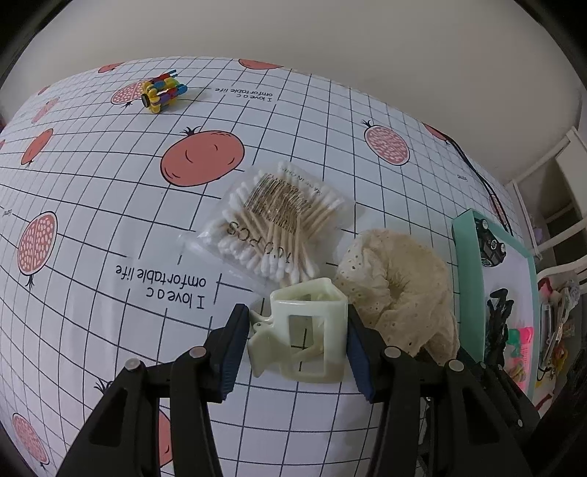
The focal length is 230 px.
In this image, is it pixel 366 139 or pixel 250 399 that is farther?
pixel 366 139

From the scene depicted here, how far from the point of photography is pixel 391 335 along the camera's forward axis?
0.107 m

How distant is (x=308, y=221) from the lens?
0.131 m

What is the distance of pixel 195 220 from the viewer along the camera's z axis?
0.142 metres

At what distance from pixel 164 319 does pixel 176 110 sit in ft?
0.649

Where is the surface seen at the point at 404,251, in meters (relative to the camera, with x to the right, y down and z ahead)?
(0.078, -0.001, 0.145)

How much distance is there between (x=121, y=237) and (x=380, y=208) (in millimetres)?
208

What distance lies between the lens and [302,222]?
0.128 m

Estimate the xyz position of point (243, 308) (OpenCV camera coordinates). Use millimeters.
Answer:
(-24, 28, 109)

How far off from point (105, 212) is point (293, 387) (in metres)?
0.184

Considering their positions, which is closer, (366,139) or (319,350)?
(319,350)

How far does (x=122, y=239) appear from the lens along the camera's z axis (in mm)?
125

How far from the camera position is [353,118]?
22.5 centimetres

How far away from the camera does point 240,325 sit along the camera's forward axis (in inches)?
3.84

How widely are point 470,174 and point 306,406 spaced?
38.7cm

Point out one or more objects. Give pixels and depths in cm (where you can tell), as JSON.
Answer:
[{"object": "colourful block toy", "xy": [161, 91], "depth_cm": 14.8}, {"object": "cream lace scrunchie", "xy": [400, 289]}]

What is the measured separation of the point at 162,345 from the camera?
11.1 cm

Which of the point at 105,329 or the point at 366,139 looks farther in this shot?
the point at 366,139
